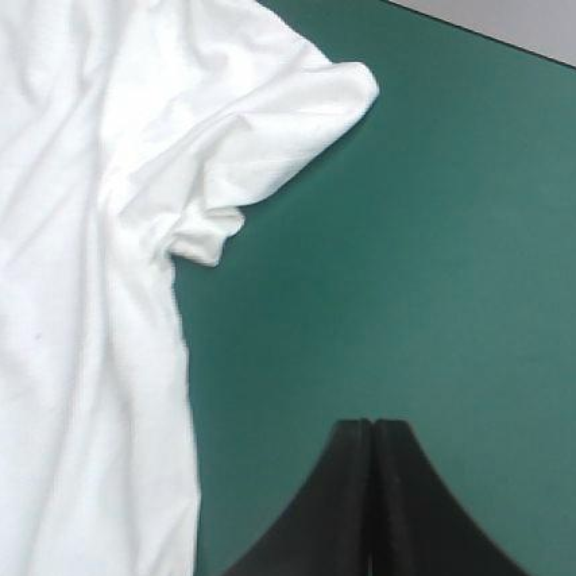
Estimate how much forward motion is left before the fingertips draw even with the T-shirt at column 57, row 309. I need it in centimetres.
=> 23
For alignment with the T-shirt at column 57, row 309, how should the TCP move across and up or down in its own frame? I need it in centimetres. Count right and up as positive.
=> -17, -6
